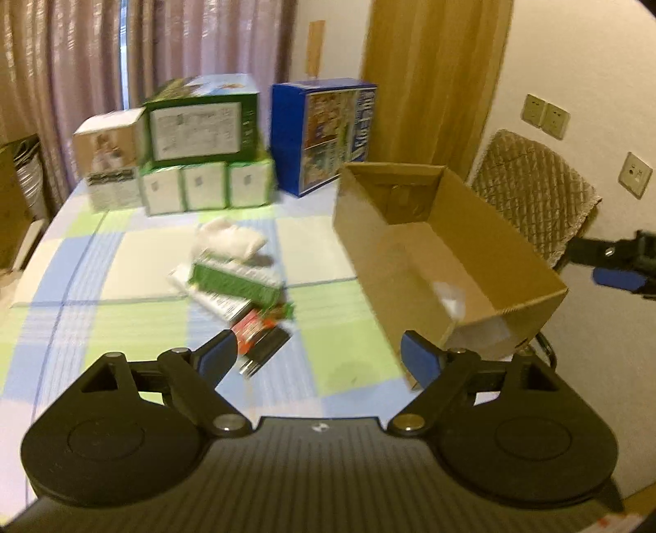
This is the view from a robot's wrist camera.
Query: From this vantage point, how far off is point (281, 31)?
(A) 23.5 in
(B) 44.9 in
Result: (B)
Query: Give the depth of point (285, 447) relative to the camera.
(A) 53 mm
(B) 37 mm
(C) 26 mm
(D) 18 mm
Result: (A)
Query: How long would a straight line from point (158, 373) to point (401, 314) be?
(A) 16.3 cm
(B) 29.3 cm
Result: (B)
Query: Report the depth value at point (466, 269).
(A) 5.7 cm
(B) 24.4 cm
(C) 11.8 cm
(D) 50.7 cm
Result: (D)
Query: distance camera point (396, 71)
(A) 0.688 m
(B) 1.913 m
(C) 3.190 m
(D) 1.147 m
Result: (A)
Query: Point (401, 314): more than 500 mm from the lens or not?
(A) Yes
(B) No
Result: (B)
